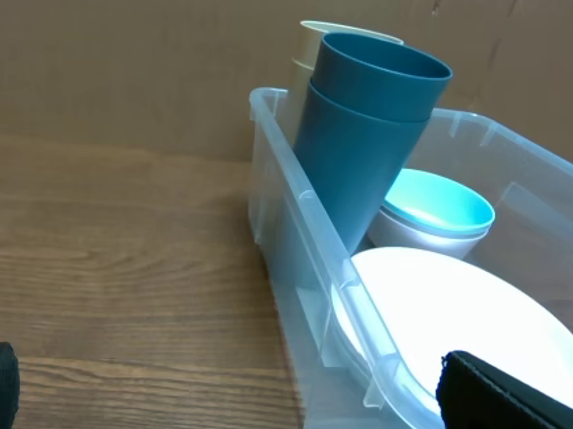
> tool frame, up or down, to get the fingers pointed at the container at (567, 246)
Down.
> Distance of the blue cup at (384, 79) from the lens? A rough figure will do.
26 cm.
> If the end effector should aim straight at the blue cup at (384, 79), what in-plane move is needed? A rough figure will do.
9 cm to the right; 3 cm up.
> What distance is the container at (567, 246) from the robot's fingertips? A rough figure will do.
40 cm.
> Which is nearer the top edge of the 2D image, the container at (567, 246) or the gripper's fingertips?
The container at (567, 246).
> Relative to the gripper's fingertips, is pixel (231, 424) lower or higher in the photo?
Lower.
